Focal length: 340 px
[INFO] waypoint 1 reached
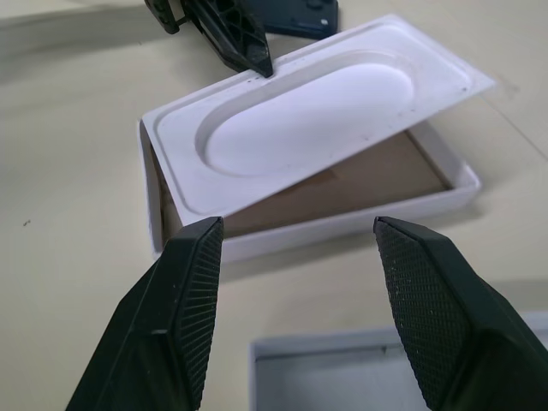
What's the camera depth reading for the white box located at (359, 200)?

19.3 cm

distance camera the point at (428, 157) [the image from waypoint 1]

22.0 cm

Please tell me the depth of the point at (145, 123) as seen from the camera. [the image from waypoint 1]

19.1 cm

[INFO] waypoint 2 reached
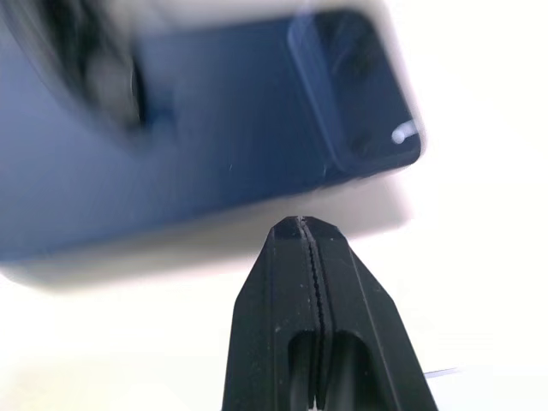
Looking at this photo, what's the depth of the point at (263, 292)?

6.5 cm

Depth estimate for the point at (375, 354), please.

5.5 cm

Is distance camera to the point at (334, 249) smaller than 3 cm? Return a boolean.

false

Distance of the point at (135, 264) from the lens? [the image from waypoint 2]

11.4 cm

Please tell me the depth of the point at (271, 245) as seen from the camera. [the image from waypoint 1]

17.1 cm

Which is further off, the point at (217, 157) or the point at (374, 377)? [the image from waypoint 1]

the point at (217, 157)

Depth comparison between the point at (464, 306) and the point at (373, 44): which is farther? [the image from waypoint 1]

the point at (373, 44)

